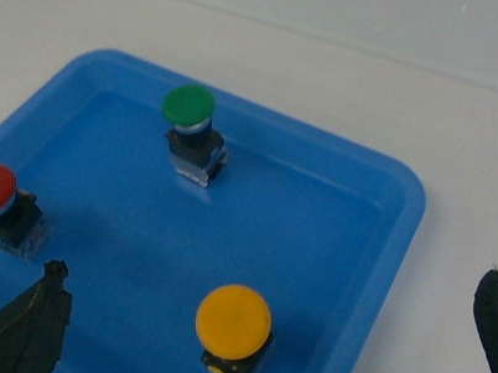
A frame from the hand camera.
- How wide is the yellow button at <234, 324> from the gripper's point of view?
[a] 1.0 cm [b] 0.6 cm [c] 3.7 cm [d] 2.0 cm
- [c] 3.7 cm
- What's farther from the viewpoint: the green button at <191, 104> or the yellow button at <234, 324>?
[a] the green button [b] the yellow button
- [a] the green button
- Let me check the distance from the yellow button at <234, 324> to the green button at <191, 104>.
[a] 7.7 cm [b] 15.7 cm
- [b] 15.7 cm
